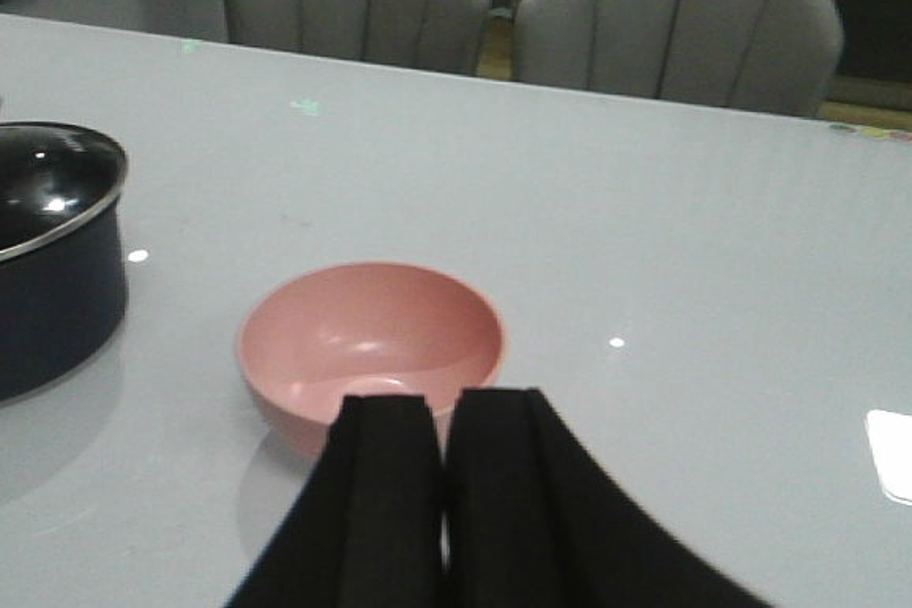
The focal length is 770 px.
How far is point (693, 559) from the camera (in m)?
0.076
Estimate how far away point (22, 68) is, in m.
0.887
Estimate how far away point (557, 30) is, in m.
1.178
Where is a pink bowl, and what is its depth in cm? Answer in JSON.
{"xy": [351, 327], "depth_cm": 44.2}
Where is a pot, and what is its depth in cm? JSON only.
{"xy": [24, 267], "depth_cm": 38.4}
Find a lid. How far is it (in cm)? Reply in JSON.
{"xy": [3, 196], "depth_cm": 41.8}
